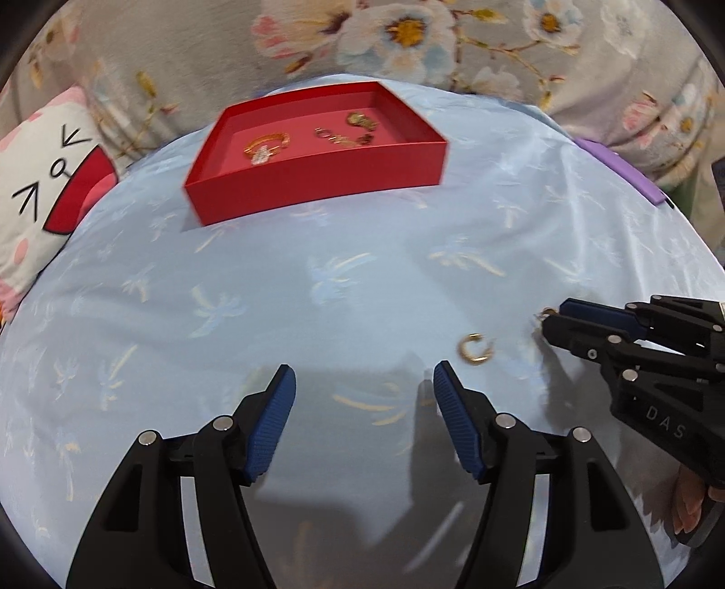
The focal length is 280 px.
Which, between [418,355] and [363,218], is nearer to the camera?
[418,355]

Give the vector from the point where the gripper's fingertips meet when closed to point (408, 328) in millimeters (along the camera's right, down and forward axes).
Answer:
(25, -16, 20)

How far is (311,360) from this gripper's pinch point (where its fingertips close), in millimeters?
28

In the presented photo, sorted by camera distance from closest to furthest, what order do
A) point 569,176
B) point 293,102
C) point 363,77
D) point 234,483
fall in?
point 234,483, point 569,176, point 293,102, point 363,77

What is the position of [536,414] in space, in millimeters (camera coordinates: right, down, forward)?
(88, 61, 112)

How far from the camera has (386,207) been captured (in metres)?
0.230

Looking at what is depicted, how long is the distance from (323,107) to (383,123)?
10.6cm

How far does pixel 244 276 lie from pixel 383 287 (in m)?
0.096

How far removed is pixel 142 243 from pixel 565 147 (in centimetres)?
66.0

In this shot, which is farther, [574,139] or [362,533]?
[574,139]

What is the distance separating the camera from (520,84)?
393 millimetres

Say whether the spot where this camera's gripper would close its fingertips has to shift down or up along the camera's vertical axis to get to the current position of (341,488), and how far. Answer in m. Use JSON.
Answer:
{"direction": "down", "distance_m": 0.048}

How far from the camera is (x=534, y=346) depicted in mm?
137

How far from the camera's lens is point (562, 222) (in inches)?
8.49

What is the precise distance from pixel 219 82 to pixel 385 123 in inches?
12.61

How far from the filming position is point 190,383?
0.422 ft

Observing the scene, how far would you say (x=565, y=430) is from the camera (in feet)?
0.337

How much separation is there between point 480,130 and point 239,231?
0.365 m

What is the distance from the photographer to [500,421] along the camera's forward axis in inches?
2.82

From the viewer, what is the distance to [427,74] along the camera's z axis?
397 millimetres

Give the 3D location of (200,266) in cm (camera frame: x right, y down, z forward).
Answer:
(-12.8, -2.1, 19.2)

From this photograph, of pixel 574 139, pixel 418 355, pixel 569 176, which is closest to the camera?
pixel 418 355

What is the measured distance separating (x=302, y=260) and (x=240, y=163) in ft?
0.669

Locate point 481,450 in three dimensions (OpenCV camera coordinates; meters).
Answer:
(0.033, 0.044, 0.064)

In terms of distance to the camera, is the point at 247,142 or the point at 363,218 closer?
the point at 363,218

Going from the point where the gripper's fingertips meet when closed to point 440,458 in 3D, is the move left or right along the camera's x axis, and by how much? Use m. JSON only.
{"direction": "right", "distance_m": 0.034}

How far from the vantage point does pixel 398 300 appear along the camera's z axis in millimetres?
164
